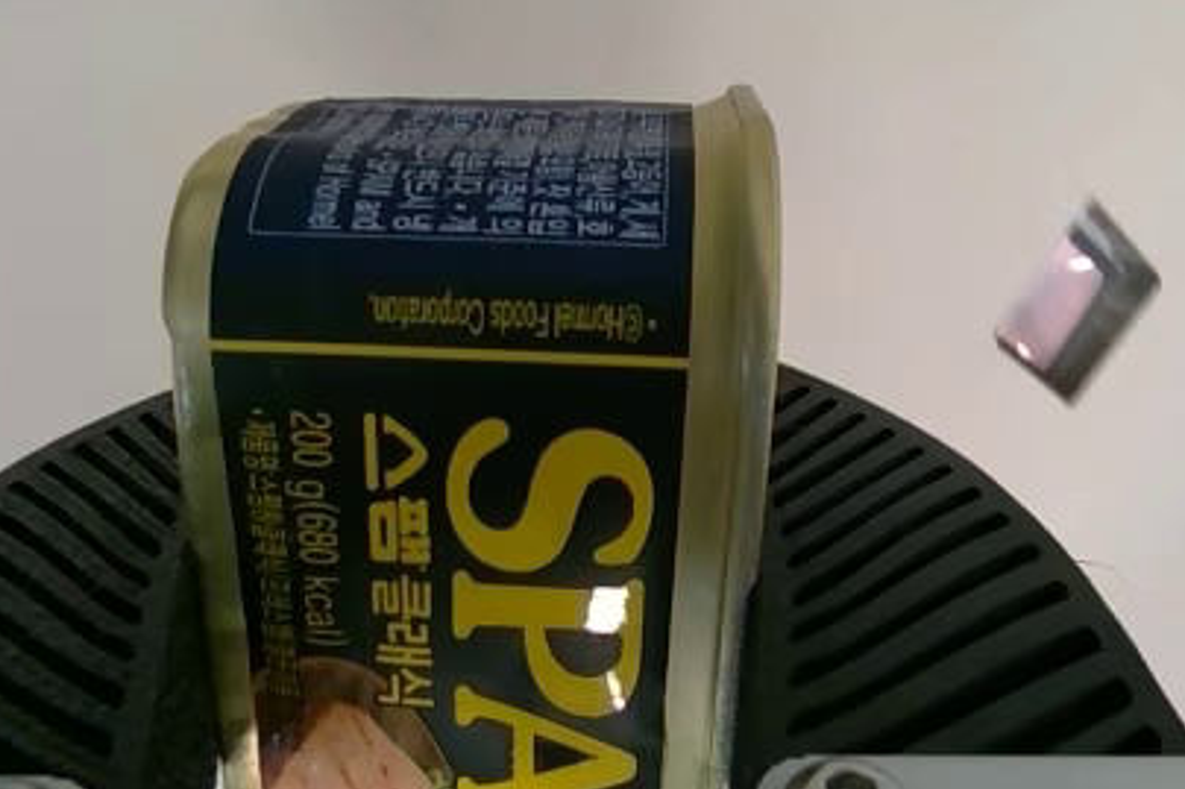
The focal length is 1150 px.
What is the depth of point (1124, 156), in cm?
33.4
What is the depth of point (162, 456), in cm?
11.2
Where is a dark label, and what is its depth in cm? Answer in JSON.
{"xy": [491, 212], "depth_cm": 9.1}
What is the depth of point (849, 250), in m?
0.294
